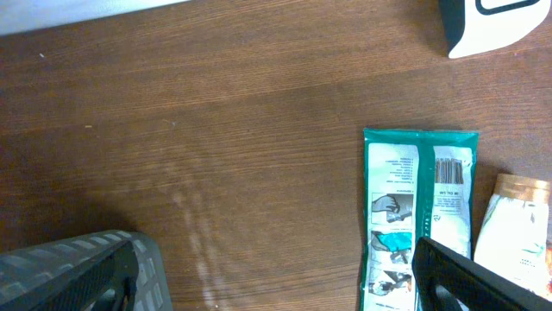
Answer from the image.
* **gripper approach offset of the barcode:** 235 mm
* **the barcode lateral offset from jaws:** Right by 211 mm
